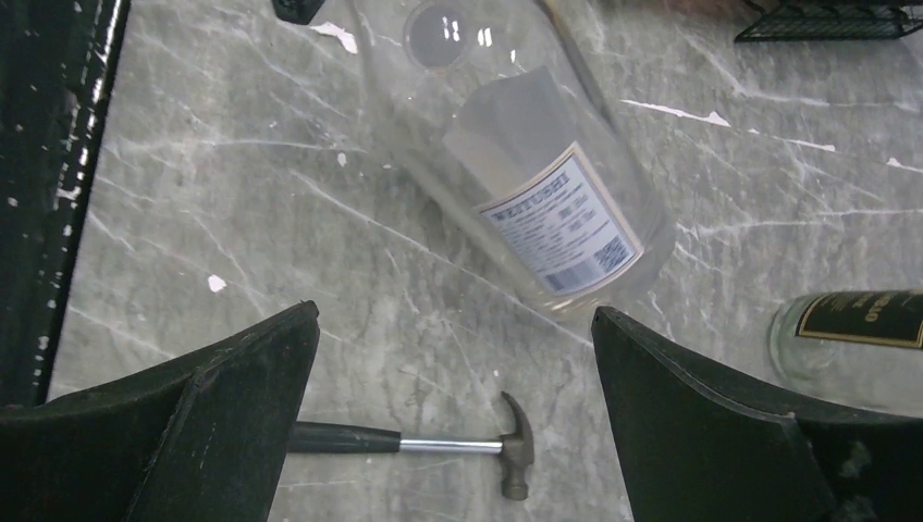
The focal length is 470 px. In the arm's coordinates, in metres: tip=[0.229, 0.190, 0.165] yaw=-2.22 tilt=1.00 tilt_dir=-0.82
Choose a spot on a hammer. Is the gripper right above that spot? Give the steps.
Hammer: pixel (318, 437)
Spot straight below the gripper: (399, 315)
Error right in the picture: about -0.047 m
Error up in the picture: about -0.071 m
Picture right, in the arm's axes = (cos(yaw), sin(yaw)) = (cos(-2.22), sin(-2.22)) = (-0.605, -0.797)
Picture up, in the arm's axes = (-sin(yaw), cos(yaw)) = (0.797, -0.605)
Move = error right * picture right + error up * picture up = -0.047 * (-0.605, -0.797) + (-0.071) * (0.797, -0.605) = (-0.028, 0.080) m
Goal = tip + move = (0.229, 0.190) + (-0.028, 0.080) = (0.201, 0.270) m
Distance to move = sqrt((-0.028)^2 + 0.080^2) = 0.085 m
Lined up (within 0.02 m)? 0.085 >= 0.02, so no
